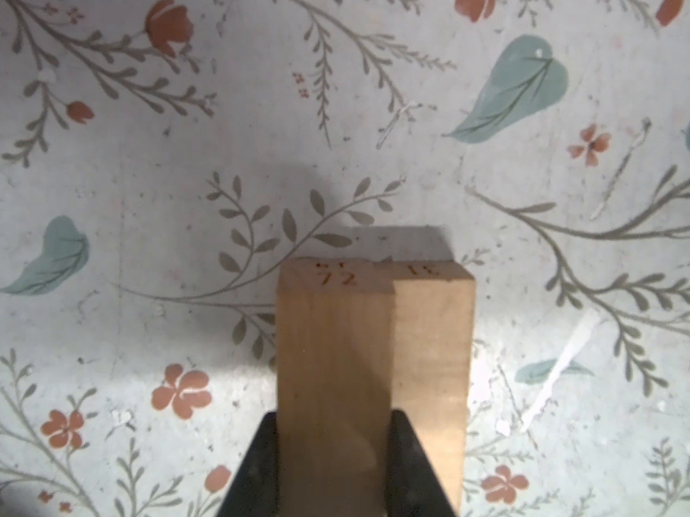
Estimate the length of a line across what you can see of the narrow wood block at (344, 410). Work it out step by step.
True size ≈ 2.4 cm
Edges: (277, 410), (390, 410)
Size in the image = 390 − 277 = 113 px
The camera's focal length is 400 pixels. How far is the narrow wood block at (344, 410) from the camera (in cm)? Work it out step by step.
Depth = focal length × true size / size in the image = 400 × 2.4 / 113 = 8.5 cm
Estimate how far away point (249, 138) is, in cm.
10.5
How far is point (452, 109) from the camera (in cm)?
10.6
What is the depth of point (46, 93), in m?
0.100
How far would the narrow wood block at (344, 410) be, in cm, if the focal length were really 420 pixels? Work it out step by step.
Depth = focal length × true size / size in the image = 420 × 2.4 / 113 = 8.9 cm
